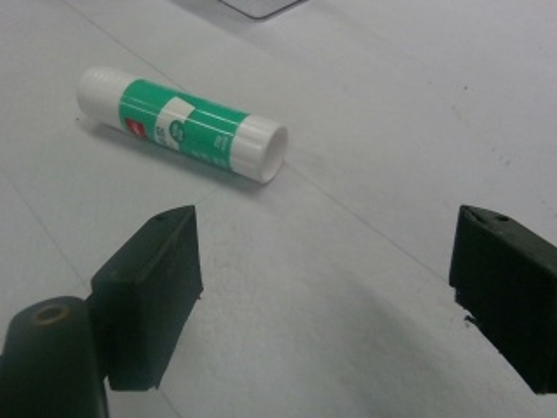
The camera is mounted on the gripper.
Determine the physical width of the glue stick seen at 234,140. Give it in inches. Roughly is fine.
1 in.
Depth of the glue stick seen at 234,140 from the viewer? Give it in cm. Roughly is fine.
15 cm.
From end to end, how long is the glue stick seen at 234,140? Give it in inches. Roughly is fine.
4 in.
